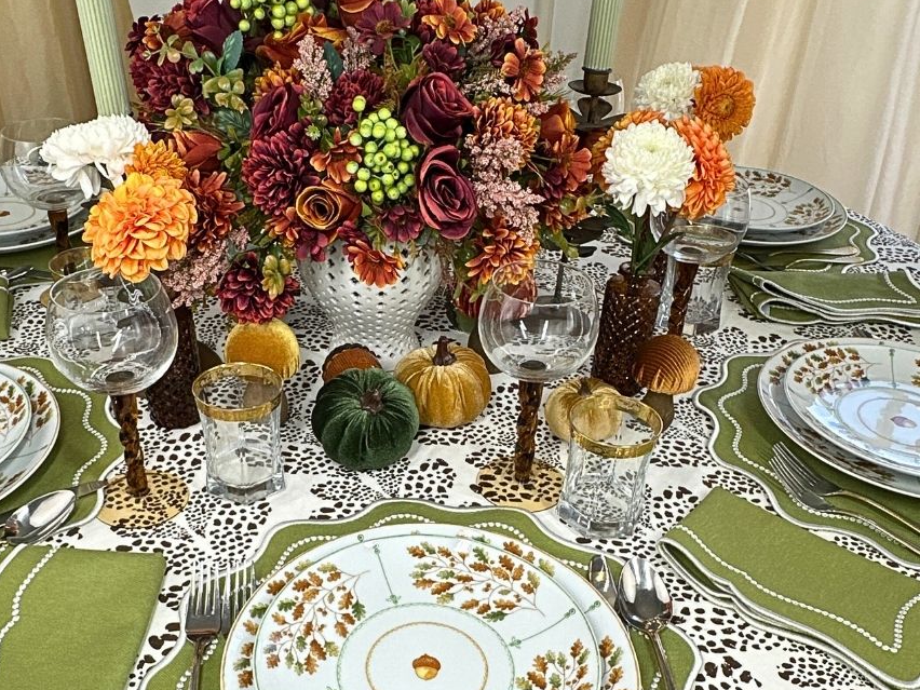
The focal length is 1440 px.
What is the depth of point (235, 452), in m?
1.23
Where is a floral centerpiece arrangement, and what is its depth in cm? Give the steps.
Pixel: (356, 126)
Opposite edges: (136, 88), (590, 162)
Apparent size = √((590 - 136)² + (162 - 88)²) = 460 px
Physical size ≈ 38.8 cm
Depth = focal length · physical size / apparent size = 1440 · 38.8 / 460 = 121.5 cm
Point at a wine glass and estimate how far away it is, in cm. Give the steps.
Pixel: (118, 367)
Opposite edges: (96, 268), (152, 525)
Apparent size = √((152 - 96)² + (525 - 268)²) = 263 px
Physical size ≈ 21.8 cm
Depth = focal length · physical size / apparent size = 1440 · 21.8 / 263 = 119.4 cm
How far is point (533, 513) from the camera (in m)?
1.19
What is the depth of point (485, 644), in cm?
103.3
